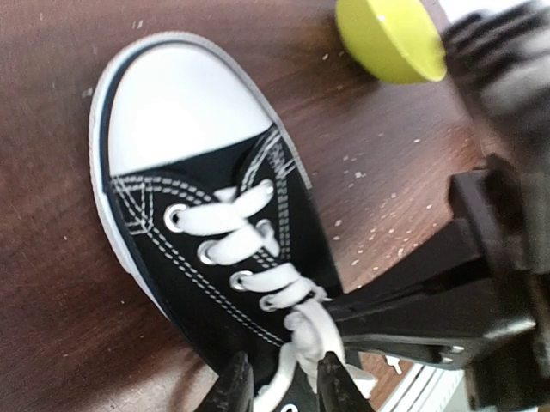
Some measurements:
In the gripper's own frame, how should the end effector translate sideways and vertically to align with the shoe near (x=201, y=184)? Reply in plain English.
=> The gripper should go 28 mm left and 58 mm up.
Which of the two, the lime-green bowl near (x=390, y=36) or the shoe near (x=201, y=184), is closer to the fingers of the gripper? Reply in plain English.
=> That would be the shoe.
